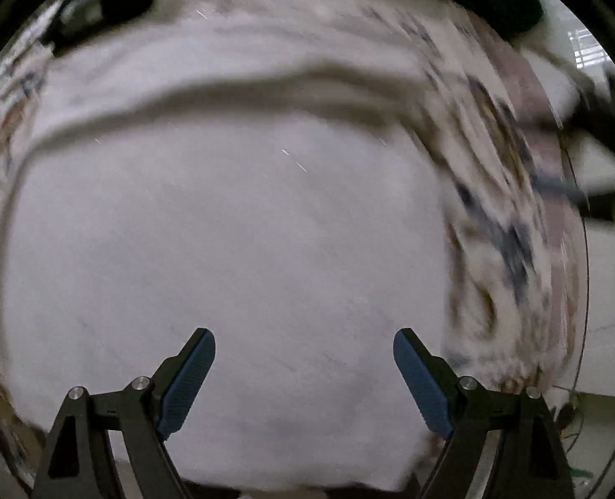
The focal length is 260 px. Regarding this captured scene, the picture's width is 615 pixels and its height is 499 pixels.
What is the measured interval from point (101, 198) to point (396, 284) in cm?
24.3

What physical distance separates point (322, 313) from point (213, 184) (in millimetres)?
117

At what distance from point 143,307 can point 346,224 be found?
151mm

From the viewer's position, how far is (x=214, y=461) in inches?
5.16

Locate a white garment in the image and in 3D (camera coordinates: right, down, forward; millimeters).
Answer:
[226, 248], at (-53, -1, 161)

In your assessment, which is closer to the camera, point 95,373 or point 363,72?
point 95,373

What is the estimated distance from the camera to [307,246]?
168 millimetres

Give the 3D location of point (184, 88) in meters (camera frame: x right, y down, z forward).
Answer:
(-0.114, -0.154, 0.185)

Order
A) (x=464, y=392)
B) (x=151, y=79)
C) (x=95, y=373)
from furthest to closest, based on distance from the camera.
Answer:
1. (x=151, y=79)
2. (x=95, y=373)
3. (x=464, y=392)

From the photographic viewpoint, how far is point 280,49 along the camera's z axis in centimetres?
19.7

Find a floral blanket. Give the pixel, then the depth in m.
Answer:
(504,210), 0.198 m

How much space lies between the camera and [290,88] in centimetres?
19.3

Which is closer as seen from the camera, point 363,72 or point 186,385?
point 186,385

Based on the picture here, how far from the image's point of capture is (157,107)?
0.588 feet

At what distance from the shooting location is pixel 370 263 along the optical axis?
17.2 cm

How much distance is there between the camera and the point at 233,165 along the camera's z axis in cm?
17.4

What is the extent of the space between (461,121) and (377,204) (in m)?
0.15

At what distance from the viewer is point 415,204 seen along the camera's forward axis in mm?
185

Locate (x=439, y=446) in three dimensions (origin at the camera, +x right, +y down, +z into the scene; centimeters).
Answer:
(12.0, 17.4, 15.4)
